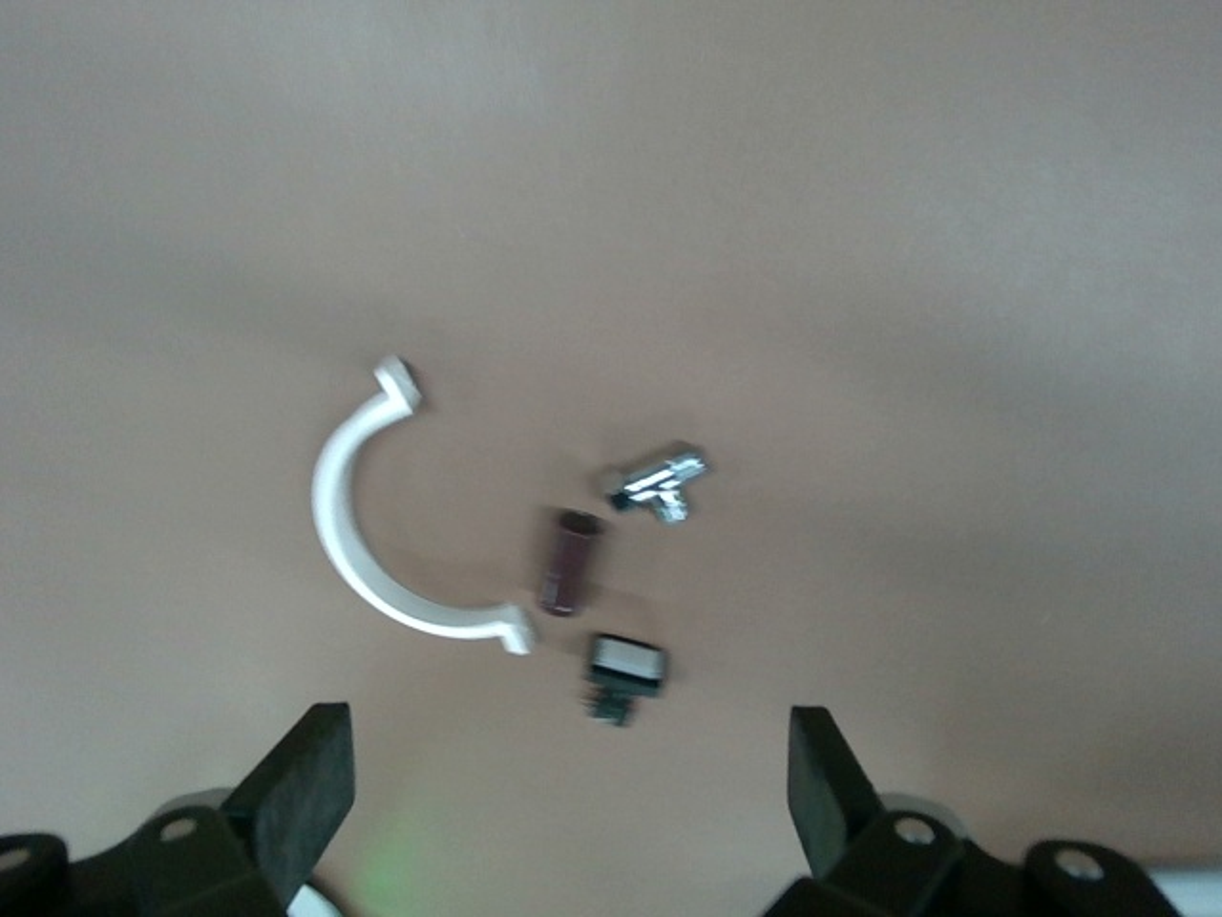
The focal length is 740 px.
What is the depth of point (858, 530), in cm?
45.1
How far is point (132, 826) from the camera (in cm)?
59.4
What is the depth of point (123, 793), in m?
0.581
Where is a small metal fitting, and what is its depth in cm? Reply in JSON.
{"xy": [655, 486], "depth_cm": 43.4}
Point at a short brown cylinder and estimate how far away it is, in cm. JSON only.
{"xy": [579, 530], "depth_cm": 44.7}
